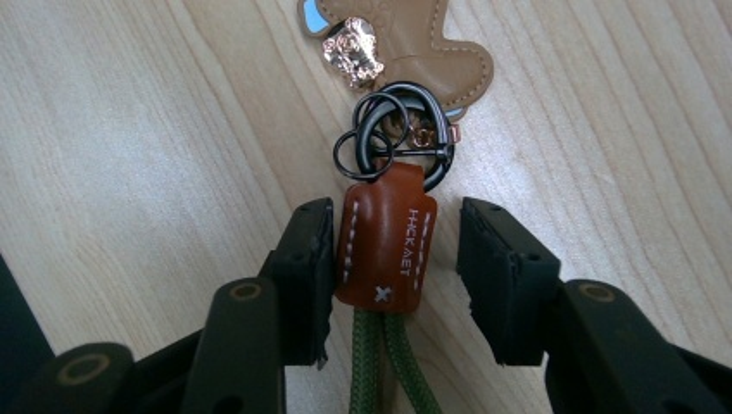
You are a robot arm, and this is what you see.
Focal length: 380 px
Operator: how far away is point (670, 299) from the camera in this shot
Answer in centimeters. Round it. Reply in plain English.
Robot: Point (670, 299) lies at roughly 11 centimeters from the camera.
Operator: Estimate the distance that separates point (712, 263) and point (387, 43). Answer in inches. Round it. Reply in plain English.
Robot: A string stretched from point (712, 263) to point (387, 43) would measure 4 inches.
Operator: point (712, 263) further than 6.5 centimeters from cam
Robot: Yes.
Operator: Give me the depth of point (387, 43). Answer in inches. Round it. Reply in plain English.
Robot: Along the camera's viewing axis, point (387, 43) is 4 inches out.
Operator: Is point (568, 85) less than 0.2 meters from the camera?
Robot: Yes.
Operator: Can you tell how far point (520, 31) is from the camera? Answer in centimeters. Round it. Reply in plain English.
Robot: The camera sees point (520, 31) at a depth of 11 centimeters.
